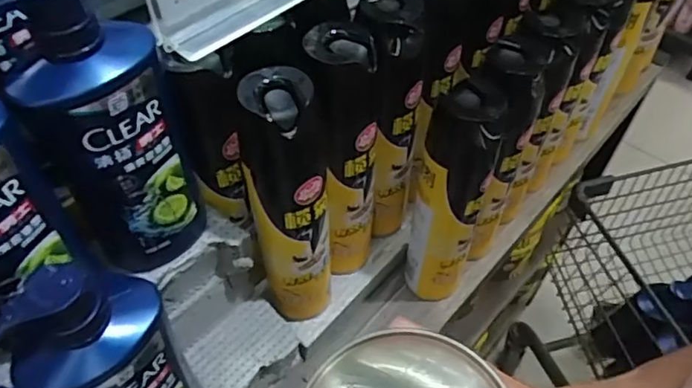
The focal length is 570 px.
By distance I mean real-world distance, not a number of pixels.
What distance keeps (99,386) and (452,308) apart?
41.3cm

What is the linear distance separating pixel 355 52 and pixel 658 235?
957mm

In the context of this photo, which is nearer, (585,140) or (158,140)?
(158,140)

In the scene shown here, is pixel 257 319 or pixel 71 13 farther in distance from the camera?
pixel 257 319

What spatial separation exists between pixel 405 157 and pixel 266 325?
20.9 centimetres

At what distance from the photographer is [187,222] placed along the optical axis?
0.445 meters

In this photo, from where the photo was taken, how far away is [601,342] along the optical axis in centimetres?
101.6

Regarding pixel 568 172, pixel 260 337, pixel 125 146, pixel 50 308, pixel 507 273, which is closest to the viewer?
pixel 50 308

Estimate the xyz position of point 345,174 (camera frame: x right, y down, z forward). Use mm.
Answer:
(0, -17, 491)

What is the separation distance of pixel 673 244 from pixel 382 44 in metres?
0.953

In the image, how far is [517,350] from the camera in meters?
1.372

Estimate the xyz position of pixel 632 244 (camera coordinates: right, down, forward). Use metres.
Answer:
(0.571, 0.102, 1.128)

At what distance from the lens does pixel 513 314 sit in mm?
1449

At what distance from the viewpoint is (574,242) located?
3.522ft

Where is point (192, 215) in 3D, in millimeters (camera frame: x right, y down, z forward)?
(-122, 17, 448)

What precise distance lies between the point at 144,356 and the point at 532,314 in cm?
128.7

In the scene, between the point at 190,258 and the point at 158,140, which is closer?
the point at 158,140

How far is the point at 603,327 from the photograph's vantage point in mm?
1011

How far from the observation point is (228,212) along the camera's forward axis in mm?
504

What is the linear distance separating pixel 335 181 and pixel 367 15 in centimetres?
14.2

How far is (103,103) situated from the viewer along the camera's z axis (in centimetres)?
32.5

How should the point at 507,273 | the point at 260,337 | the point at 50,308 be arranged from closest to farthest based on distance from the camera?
the point at 50,308
the point at 260,337
the point at 507,273

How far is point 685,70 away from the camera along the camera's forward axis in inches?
80.20
